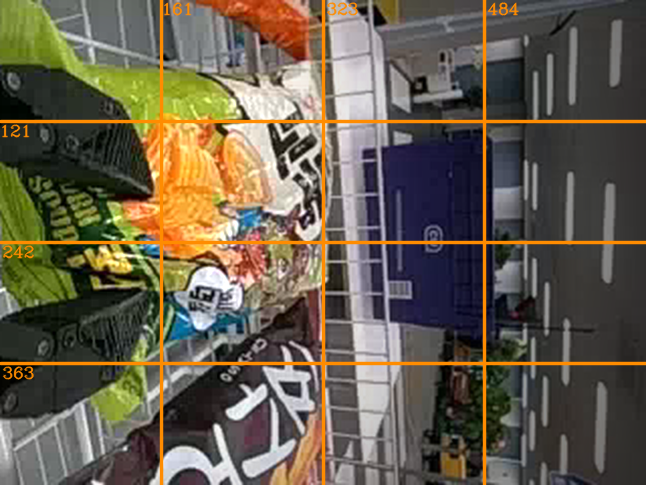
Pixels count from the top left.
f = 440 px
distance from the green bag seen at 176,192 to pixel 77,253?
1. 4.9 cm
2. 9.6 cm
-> 1. 4.9 cm
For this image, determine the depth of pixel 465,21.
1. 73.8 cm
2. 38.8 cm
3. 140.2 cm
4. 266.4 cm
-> 3. 140.2 cm
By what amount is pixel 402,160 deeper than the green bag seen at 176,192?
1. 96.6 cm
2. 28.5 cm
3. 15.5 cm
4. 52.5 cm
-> 1. 96.6 cm
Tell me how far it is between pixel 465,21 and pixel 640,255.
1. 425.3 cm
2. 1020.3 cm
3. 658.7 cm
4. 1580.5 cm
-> 1. 425.3 cm
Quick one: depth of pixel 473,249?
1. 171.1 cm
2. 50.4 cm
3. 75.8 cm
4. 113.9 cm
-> 4. 113.9 cm
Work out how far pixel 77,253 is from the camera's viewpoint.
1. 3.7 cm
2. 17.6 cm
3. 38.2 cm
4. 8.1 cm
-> 2. 17.6 cm
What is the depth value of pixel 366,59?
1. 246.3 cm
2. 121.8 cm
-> 2. 121.8 cm
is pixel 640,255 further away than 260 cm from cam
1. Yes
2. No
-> 1. Yes
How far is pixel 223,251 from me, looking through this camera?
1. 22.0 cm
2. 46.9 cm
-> 1. 22.0 cm
